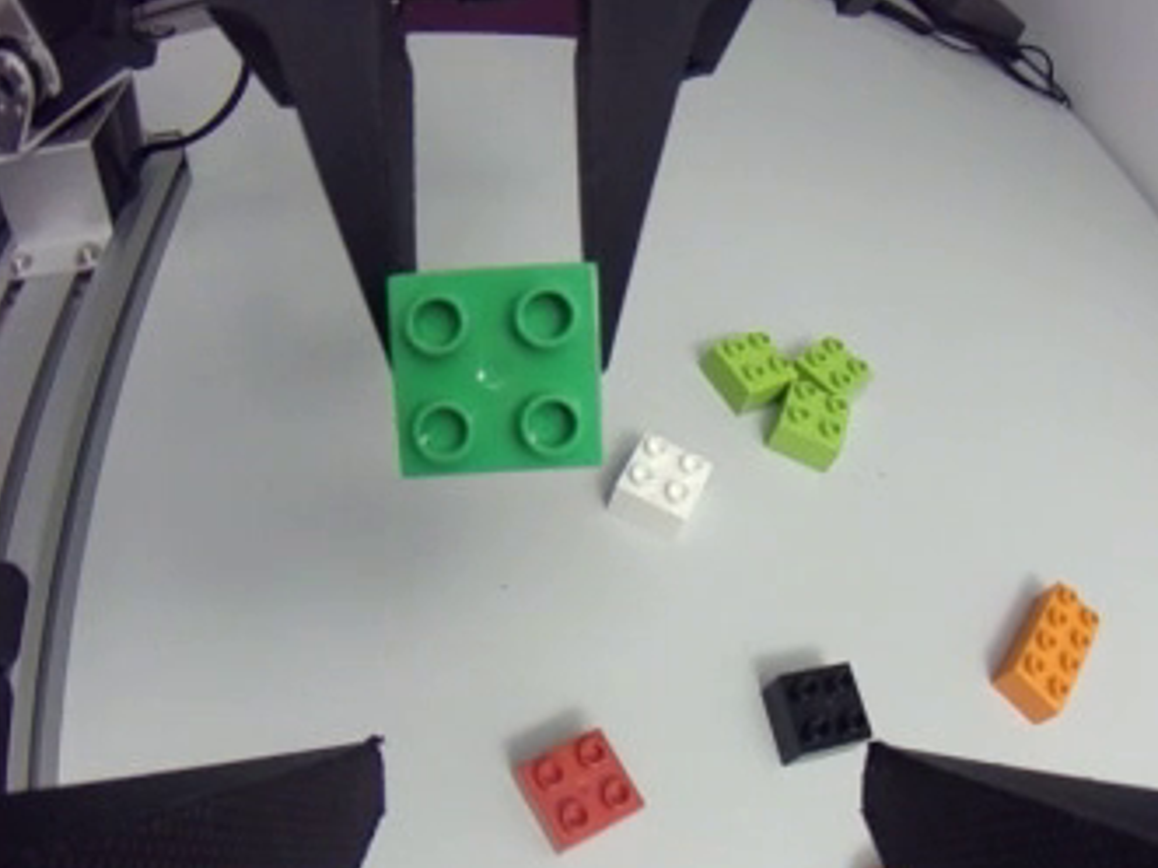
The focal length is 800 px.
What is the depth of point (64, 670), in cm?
24.2
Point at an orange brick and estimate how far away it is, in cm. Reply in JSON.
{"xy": [1047, 652], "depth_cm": 32.2}
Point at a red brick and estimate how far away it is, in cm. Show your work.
Position in the image: (579, 782)
Opposite edges: (533, 810), (621, 761)
Apparent span = sqrt((621 - 533)^2 + (810 - 761)^2) = 101 px
Real span ≈ 3.4 cm
Distance = focal length * real span / apparent span = 800 * 3.4 / 101 = 26.9 cm
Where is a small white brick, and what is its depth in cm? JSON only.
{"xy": [666, 481], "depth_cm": 31.8}
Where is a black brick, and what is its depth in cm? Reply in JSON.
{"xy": [813, 708], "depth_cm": 28.5}
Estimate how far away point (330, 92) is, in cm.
10.7
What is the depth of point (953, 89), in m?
0.664
